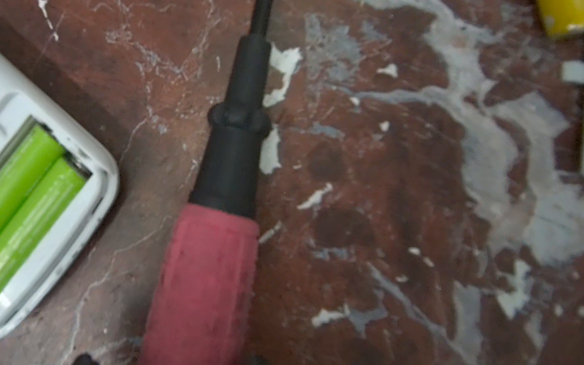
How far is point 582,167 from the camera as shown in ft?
0.415

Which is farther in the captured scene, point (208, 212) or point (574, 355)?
point (574, 355)

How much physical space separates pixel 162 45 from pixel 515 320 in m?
0.109

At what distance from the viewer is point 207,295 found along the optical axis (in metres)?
0.093

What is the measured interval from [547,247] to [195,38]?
3.93 inches

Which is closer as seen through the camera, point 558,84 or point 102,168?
point 102,168

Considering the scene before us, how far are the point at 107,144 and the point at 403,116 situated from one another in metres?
0.079

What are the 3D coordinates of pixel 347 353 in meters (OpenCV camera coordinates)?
(0.011, 0.039, 0.118)

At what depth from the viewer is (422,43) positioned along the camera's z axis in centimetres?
12.4

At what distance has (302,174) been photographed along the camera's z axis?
0.387ft

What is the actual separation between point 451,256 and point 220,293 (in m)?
0.060

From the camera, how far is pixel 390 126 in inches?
4.81

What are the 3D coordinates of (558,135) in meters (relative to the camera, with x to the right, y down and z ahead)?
(0.062, -0.012, 0.129)

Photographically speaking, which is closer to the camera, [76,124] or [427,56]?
[76,124]

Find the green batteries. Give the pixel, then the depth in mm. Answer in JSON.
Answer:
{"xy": [15, 227], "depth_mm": 91}

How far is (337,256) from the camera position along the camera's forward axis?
11.9cm

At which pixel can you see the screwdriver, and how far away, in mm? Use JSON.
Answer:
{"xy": [198, 307], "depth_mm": 92}

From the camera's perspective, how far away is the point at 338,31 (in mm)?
121

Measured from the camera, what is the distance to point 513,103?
128 millimetres
